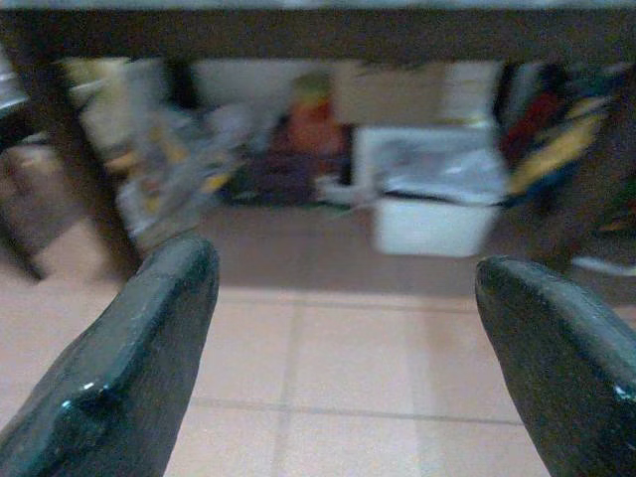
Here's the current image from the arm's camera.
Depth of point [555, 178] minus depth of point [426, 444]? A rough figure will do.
27 cm
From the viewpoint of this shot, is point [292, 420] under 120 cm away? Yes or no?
Yes
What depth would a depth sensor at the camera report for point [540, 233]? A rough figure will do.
92 cm
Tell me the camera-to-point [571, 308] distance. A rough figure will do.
7 cm
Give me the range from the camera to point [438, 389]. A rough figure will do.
88 cm
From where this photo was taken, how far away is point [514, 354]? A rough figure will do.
9 cm
